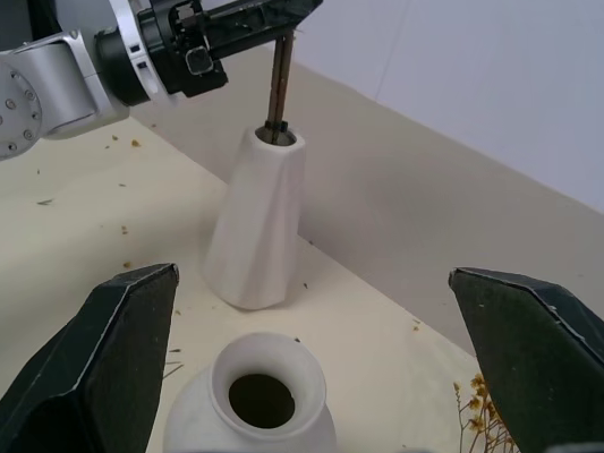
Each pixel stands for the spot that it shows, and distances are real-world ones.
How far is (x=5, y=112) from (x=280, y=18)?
6.15 inches

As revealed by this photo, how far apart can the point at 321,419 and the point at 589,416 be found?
14.7 cm

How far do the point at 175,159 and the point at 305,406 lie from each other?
41.1cm

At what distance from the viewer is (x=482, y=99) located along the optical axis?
662mm

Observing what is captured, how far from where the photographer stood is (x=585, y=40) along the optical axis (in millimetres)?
563

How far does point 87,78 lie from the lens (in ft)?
0.838

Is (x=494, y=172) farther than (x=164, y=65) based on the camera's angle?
Yes

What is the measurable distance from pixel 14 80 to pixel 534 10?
1.979 ft

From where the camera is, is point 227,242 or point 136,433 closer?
point 136,433

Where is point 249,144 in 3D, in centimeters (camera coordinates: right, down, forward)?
(-3.6, -5.6, 30.7)

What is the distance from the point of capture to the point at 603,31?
1.805ft

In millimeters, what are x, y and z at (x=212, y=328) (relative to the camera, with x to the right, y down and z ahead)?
(-73, 84, 361)

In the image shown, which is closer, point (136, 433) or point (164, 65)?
point (136, 433)

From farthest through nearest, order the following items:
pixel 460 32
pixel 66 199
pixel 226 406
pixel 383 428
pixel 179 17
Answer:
pixel 460 32
pixel 66 199
pixel 383 428
pixel 179 17
pixel 226 406

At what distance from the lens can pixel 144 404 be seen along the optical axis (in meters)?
0.078

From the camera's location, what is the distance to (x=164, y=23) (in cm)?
23.9

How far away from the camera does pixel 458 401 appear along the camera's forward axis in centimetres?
36.9

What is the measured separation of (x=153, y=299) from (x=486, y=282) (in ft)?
0.217

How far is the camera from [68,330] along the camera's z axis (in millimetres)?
66

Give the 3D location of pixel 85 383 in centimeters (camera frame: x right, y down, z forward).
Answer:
(-2.9, 2.1, 5.8)

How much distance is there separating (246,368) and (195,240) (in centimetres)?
25.5

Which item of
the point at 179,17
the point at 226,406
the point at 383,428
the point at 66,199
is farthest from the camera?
the point at 66,199

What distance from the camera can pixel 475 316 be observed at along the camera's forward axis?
0.095 metres
